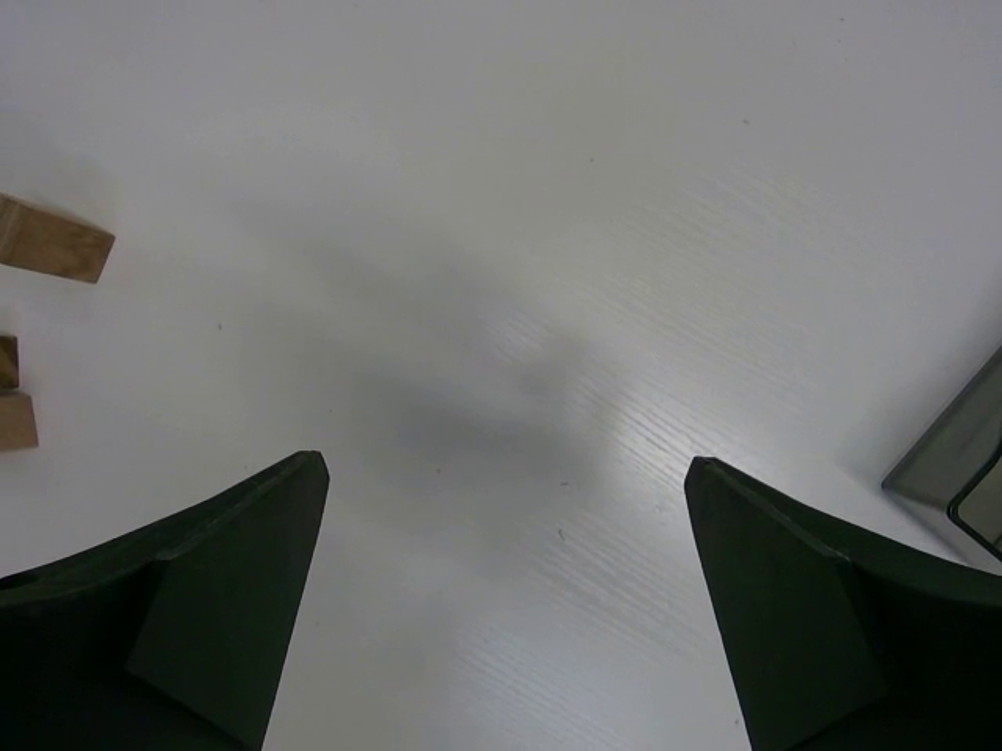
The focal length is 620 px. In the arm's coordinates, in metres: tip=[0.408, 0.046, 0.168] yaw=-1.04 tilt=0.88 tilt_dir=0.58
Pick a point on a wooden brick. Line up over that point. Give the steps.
Wooden brick: at (39, 241)
Spot straight below the gripper: (522, 431)
Gap right in the image ≈ -0.236 m
Gap up in the image ≈ 0.096 m
Image right, in the arm's axes = (cos(yaw), sin(yaw)) = (cos(-1.04), sin(-1.04)) = (0.506, -0.862)
Image up, in the arm's axes = (-sin(yaw), cos(yaw)) = (0.862, 0.506)
Move = gap right · image right + gap up · image up = -0.236 · (0.506, -0.862) + 0.096 · (0.862, 0.506) = (-0.037, 0.252) m
Target = tip + move = (0.408, 0.046) + (-0.037, 0.252) = (0.371, 0.298) m
Length of the move = √((-0.037)² + 0.252²) = 0.255 m
Lined up before moving (within 0.02 m)? 0.255 ≥ 0.02, so no
